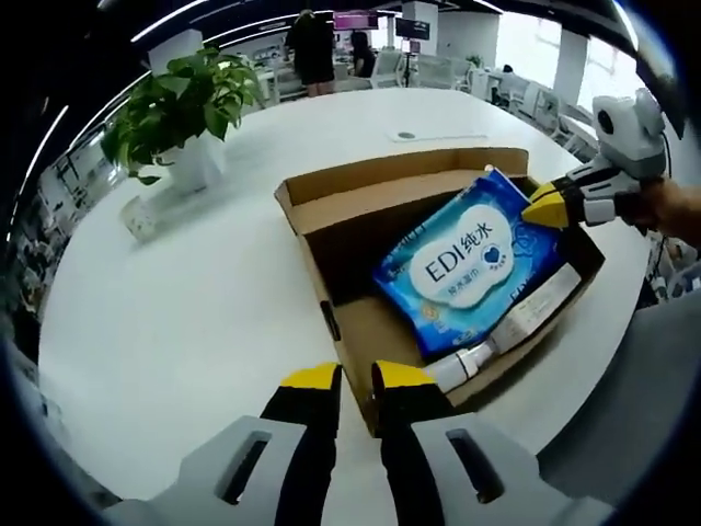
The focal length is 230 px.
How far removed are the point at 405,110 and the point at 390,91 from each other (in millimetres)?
315

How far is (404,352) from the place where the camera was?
0.202 metres

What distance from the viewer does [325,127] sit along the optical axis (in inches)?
21.23

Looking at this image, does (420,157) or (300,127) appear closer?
(420,157)

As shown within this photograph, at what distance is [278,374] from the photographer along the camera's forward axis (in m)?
0.197

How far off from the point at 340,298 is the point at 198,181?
0.415 metres

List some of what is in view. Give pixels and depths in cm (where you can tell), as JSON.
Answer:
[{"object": "white worktop", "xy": [196, 319], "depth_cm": 23.2}, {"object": "open brown cardboard shoe box", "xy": [330, 197]}, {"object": "blue-and-white soft wipes pack", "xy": [469, 263], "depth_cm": 18.0}, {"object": "potted green plant", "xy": [181, 104]}]

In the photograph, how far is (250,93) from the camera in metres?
0.357

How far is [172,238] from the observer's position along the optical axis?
0.326 meters

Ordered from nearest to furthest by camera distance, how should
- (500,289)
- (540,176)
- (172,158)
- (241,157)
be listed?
1. (500,289)
2. (172,158)
3. (540,176)
4. (241,157)

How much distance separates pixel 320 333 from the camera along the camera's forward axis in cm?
22.2

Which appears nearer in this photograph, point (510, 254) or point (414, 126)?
point (510, 254)

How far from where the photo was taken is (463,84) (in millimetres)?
2771

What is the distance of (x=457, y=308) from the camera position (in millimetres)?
178

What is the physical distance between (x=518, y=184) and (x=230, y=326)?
1.281ft

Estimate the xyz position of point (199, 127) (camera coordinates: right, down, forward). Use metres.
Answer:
(-0.286, -0.240, 0.292)

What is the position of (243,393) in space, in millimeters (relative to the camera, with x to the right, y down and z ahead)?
(-115, 133, 183)

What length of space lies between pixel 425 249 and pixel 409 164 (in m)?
0.203
